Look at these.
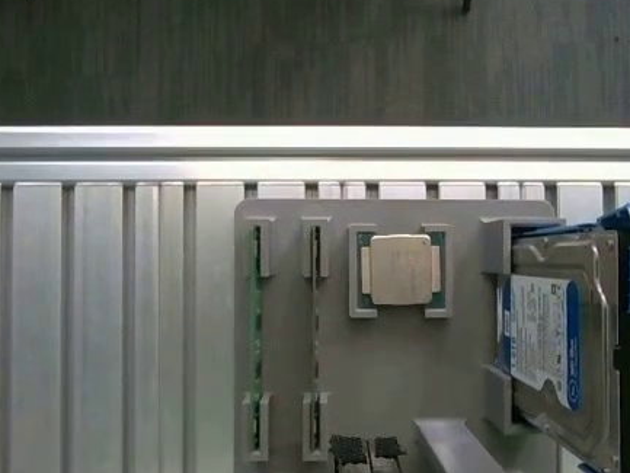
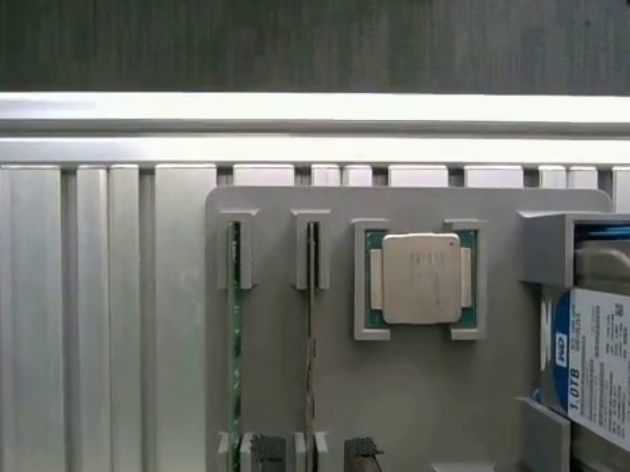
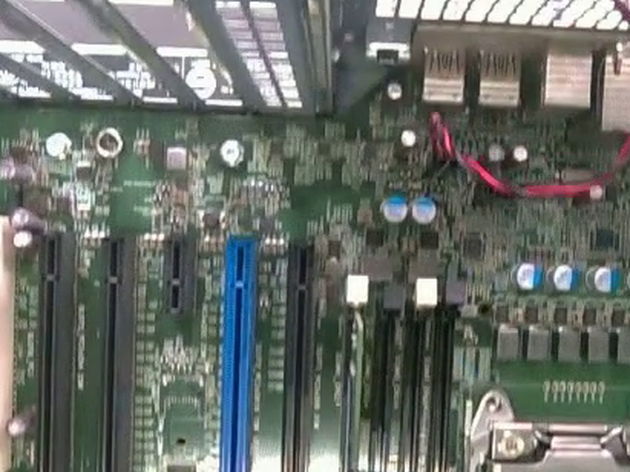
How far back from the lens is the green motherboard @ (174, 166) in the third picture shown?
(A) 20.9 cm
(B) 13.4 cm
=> (A)
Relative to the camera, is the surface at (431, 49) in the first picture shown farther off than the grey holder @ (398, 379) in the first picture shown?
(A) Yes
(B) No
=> (A)
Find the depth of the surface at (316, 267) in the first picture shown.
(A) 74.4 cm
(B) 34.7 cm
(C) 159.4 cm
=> (B)
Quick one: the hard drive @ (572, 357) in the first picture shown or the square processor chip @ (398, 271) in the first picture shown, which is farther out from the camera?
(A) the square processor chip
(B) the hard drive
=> (A)
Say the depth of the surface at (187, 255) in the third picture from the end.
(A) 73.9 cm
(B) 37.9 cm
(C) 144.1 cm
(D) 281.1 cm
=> (B)
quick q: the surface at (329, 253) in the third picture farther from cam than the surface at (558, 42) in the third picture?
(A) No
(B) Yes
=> (B)
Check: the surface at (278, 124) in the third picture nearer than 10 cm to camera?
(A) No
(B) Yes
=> (A)
